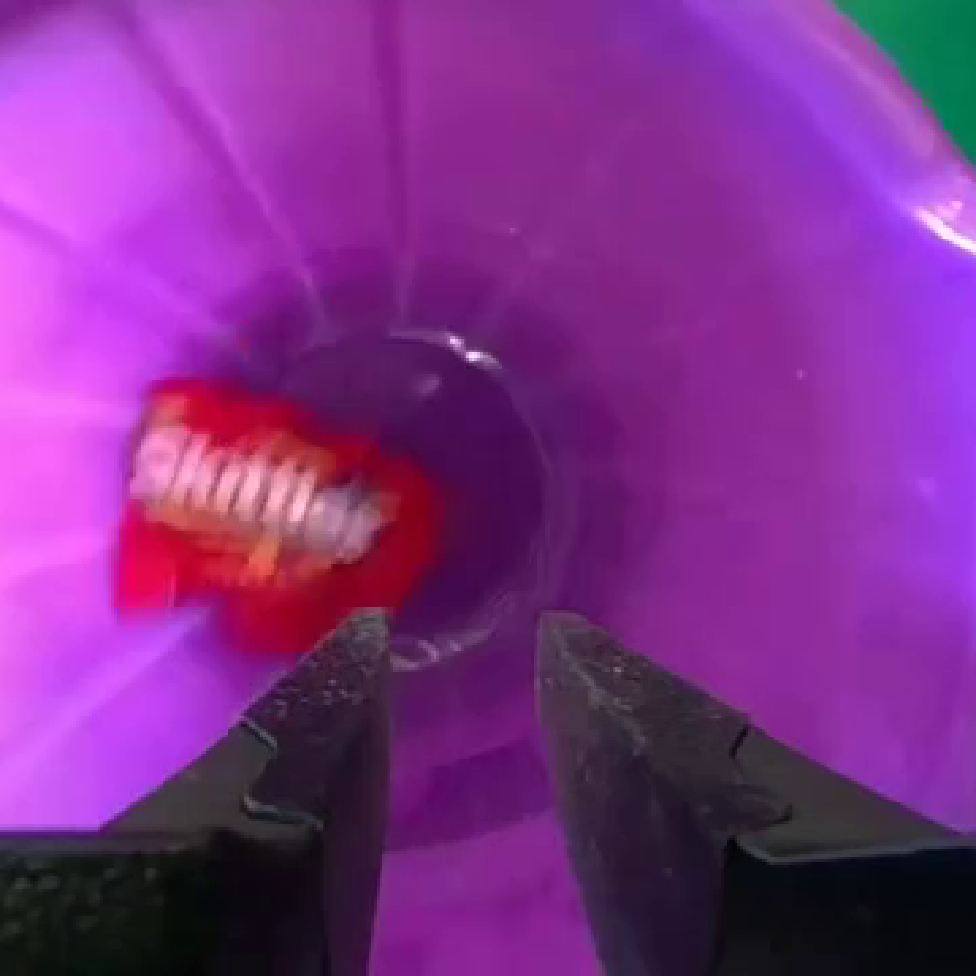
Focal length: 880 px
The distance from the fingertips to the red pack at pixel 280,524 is 8.3cm.
